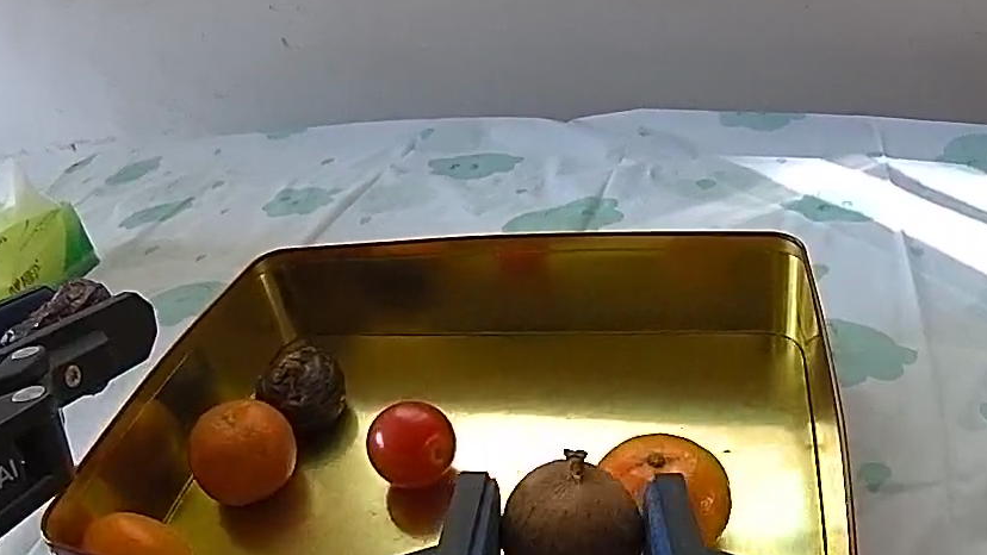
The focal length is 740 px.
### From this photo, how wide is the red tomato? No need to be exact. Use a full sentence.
The width across the red tomato works out to 3 centimetres.

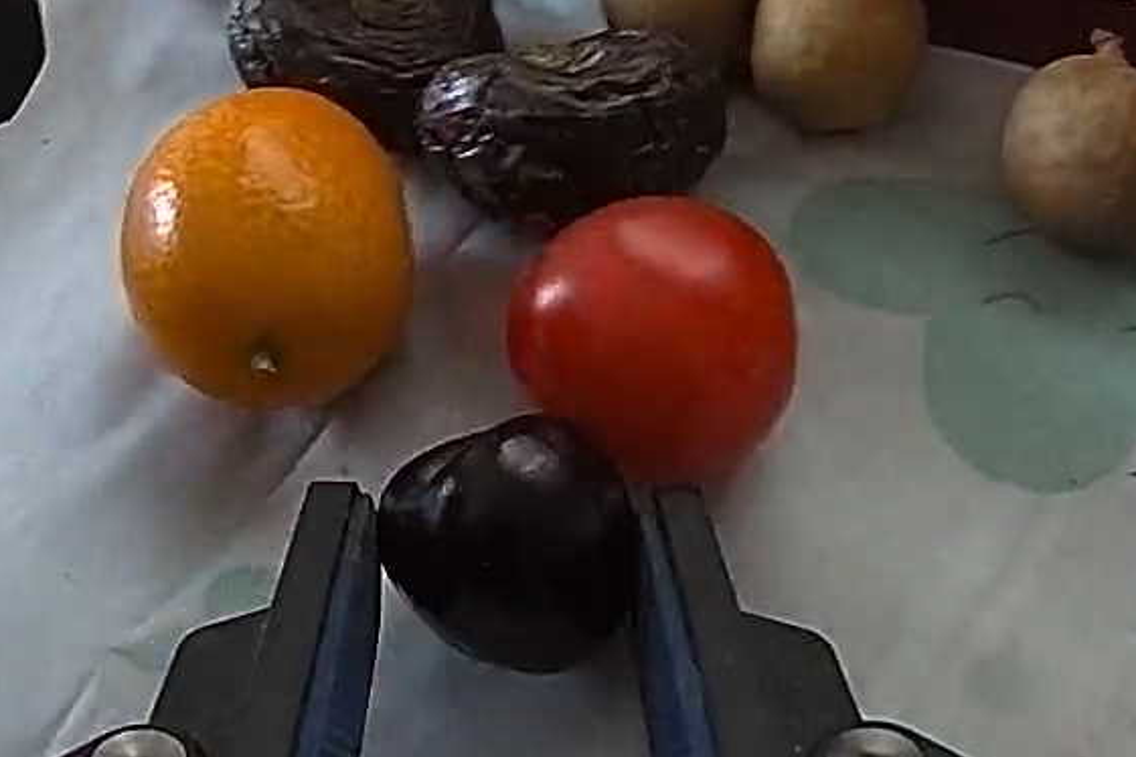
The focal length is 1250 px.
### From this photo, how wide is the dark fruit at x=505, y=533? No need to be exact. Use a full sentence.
The width across the dark fruit at x=505, y=533 works out to 2 centimetres.

